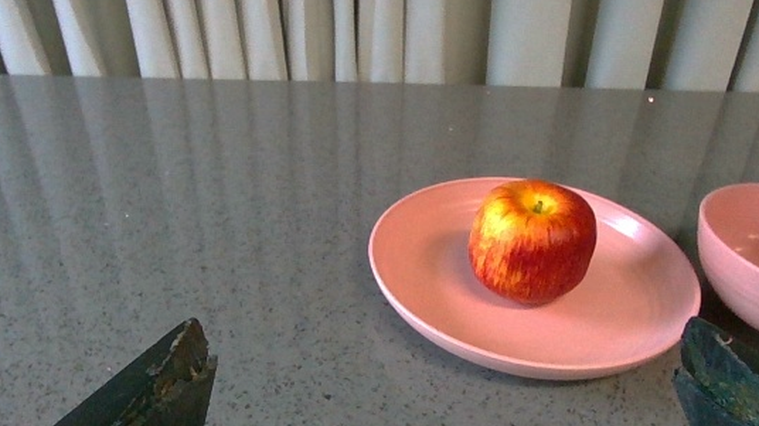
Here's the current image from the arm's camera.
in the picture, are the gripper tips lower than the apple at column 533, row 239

Yes.

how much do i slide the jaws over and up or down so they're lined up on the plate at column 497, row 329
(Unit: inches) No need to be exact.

2 inches right and 6 inches down to line up with the plate at column 497, row 329.

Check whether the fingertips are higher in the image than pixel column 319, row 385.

Yes.

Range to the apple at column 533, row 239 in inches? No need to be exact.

The camera is 12 inches from the apple at column 533, row 239.

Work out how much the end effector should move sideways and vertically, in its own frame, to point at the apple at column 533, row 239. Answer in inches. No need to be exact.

The in-plane displacement from the gripper axis to the apple at column 533, row 239 amounts to 3 inches right and 4 inches down.

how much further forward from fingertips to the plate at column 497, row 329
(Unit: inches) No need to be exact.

About 6 inches.

